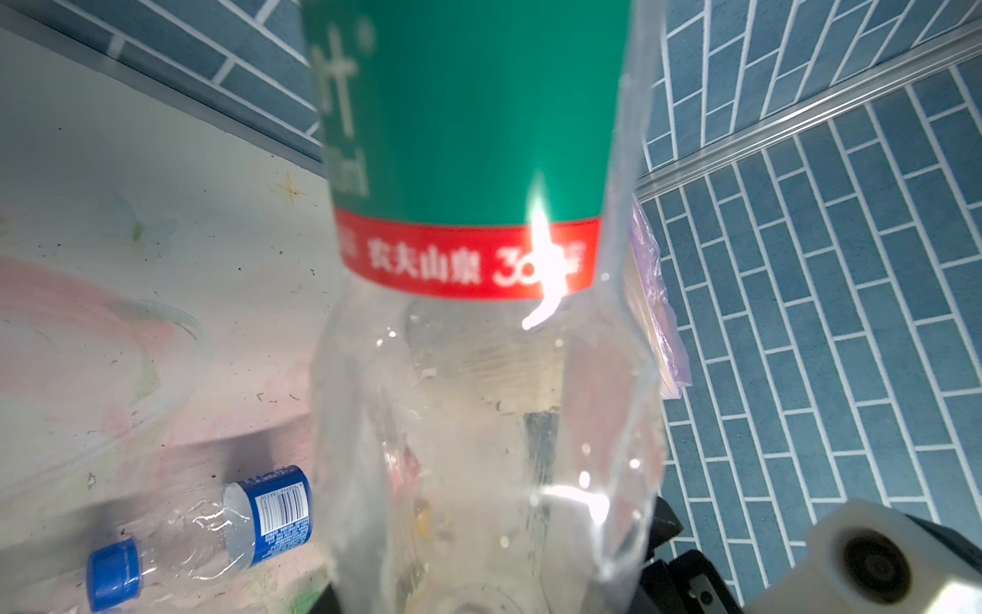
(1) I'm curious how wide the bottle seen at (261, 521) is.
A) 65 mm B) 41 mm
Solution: A
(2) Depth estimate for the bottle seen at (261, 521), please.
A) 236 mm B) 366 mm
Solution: A
